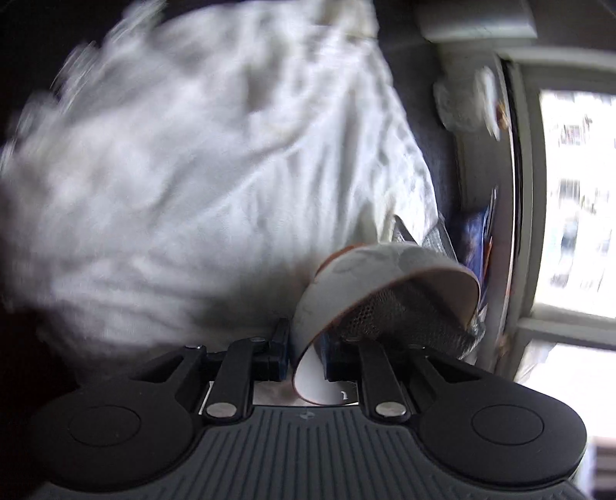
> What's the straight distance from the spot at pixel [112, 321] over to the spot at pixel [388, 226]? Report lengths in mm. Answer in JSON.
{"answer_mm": 223}
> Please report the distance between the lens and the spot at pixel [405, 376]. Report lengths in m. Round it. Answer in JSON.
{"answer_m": 0.09}
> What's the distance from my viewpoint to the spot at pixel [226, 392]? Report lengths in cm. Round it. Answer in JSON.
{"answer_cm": 7}
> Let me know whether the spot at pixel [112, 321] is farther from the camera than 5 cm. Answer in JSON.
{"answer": true}
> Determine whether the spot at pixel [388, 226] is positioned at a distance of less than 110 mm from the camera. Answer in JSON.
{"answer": false}
